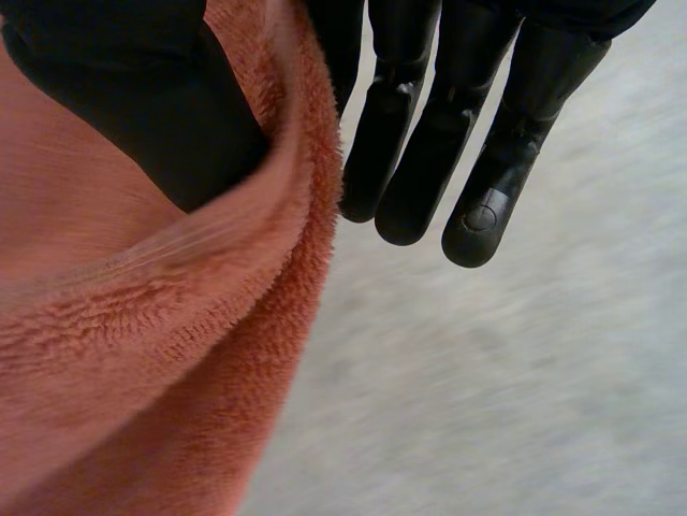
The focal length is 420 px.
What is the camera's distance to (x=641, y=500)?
0.483m

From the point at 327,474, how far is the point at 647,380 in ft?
1.350

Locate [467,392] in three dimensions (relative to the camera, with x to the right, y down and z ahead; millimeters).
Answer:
(161, 174, 531)

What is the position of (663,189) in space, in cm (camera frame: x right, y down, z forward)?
(45.4, -9.1, 58.7)

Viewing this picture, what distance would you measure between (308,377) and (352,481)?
0.133 m

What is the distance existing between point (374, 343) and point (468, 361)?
0.123 meters

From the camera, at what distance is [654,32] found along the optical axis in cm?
65.8

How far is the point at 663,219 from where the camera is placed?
575mm

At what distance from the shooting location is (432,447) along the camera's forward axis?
51.5 centimetres

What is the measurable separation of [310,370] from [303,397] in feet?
0.113

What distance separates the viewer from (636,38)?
2.159 feet

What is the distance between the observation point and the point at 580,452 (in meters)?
0.502

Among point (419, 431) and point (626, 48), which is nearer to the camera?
point (419, 431)

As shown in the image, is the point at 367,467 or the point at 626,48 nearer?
the point at 367,467

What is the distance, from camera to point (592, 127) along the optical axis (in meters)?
0.622

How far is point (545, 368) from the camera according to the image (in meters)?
0.533

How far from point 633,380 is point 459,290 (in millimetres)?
235

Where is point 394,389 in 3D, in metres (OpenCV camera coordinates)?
(0.070, 0.172, 0.537)

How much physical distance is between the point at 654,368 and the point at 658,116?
367mm

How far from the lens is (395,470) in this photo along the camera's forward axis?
0.511 m
